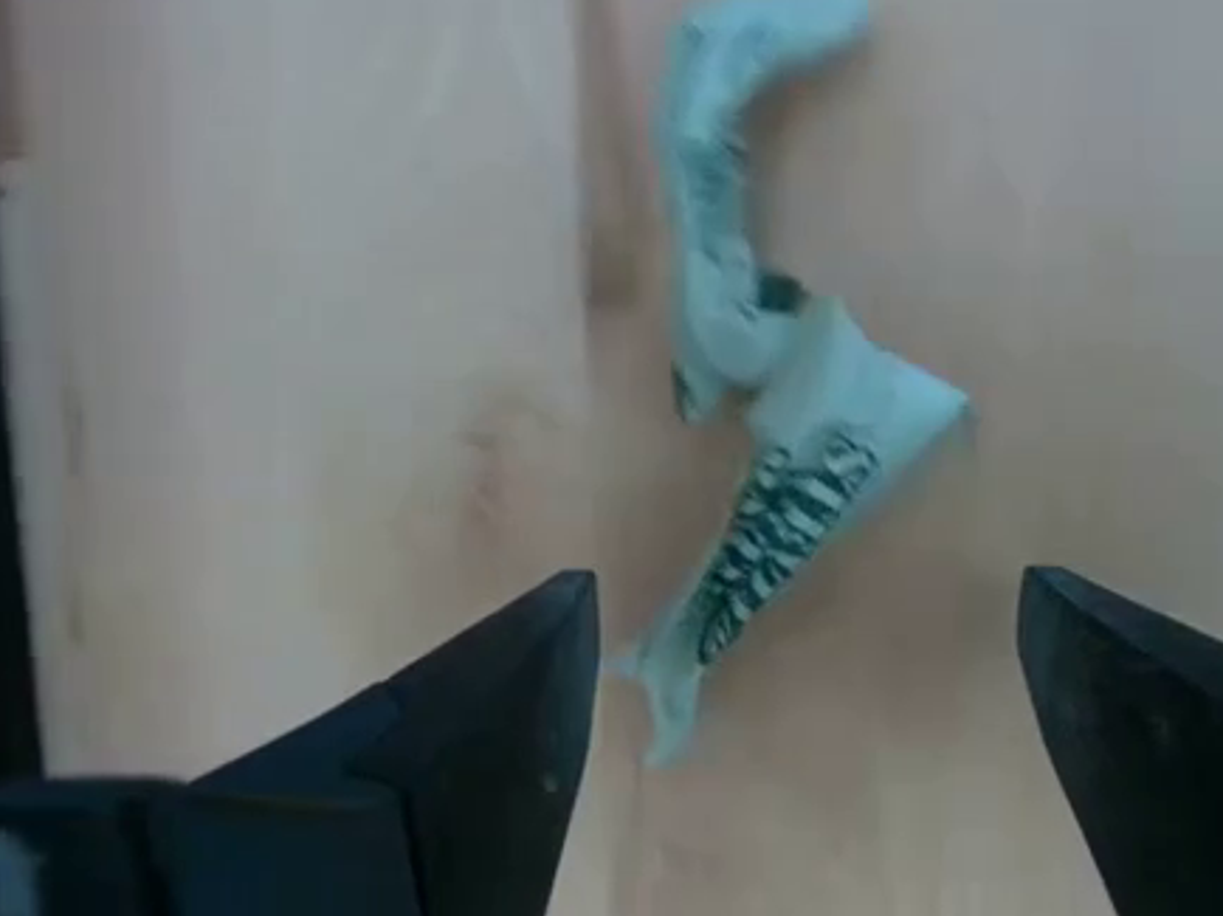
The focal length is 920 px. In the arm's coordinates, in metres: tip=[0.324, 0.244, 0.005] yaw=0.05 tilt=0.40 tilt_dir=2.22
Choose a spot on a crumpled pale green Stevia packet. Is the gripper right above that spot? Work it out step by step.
Crumpled pale green Stevia packet: pixel (770, 443)
Spot straight below the gripper: (828, 599)
Error right in the image ≈ -0.005 m
Error up in the image ≈ 0.020 m
Image right, in the arm's axes = (cos(yaw), sin(yaw)) = (cos(0.05), sin(0.05)) = (0.999, 0.050)
Image up, in the arm's axes = (-sin(yaw), cos(yaw)) = (-0.050, 0.999)
Move = error right · image right + error up · image up = -0.005 · (0.999, 0.050) + 0.020 · (-0.050, 0.999) = (-0.006, 0.020) m
Target = tip + move = (0.324, 0.244) + (-0.006, 0.020) = (0.318, 0.264) m
Length of the move = √((-0.006)² + 0.020²) = 0.021 m
Lined up (within 0.02 m)? 0.021 ≥ 0.02, so no
